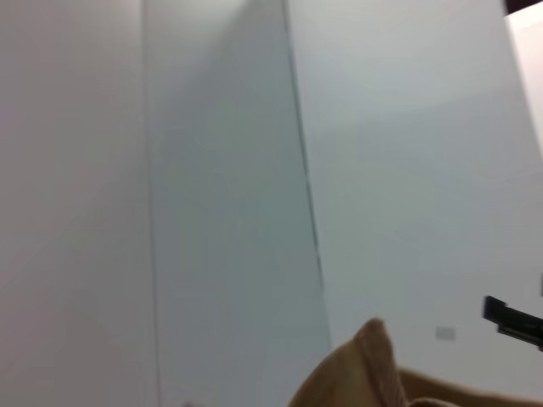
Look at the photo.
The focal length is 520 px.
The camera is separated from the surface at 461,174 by 0.948 metres.
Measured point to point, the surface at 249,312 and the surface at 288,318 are 0.129 metres apart.
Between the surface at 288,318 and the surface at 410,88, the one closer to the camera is the surface at 288,318.
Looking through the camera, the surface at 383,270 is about 0.992 metres away.
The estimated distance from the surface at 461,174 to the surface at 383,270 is 0.228 metres.
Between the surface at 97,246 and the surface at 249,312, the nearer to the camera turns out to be the surface at 97,246.
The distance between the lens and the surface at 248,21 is 1.071 metres.
